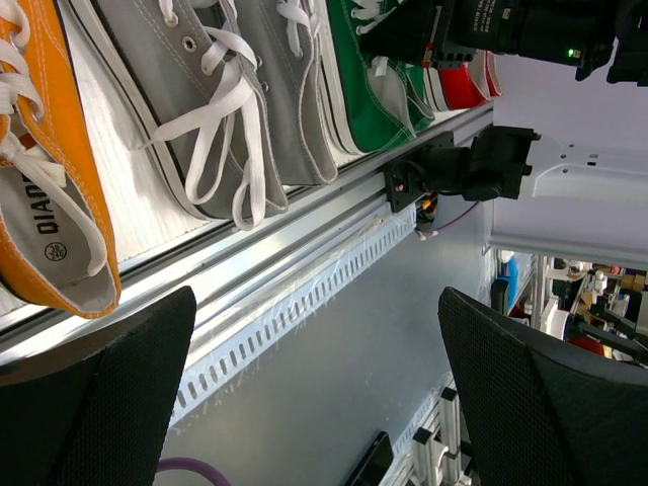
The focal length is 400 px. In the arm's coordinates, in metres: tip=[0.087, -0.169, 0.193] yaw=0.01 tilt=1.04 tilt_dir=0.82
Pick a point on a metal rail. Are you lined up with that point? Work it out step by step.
Metal rail: at (304, 273)
Where the gripper would land if lowered straight down: (110, 236)
Error right in the picture: about 0.191 m
Error up in the picture: about -0.066 m
Picture right, in the arm's axes = (cos(yaw), sin(yaw)) = (cos(0.01), sin(0.01)) = (1.000, 0.010)
Picture up, in the arm's axes = (-sin(yaw), cos(yaw)) = (-0.010, 1.000)
Move = error right * picture right + error up * picture up = 0.191 * (1.000, 0.010) + (-0.066) * (-0.010, 1.000) = (0.192, -0.064) m
New position = tip + move = (0.087, -0.169) + (0.192, -0.064) = (0.279, -0.233) m
Length of the move = sqrt(0.192^2 + (-0.064)^2) = 0.202 m
Lined up (within 0.02 m)? 0.202 >= 0.02, so no
